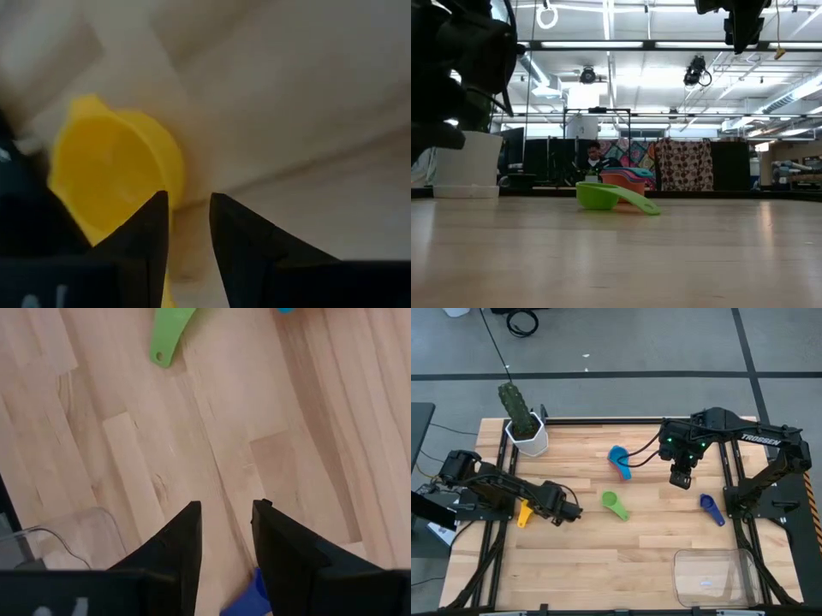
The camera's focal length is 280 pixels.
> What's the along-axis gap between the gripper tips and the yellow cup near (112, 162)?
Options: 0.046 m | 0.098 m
0.046 m
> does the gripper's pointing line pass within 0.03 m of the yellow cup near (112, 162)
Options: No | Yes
No
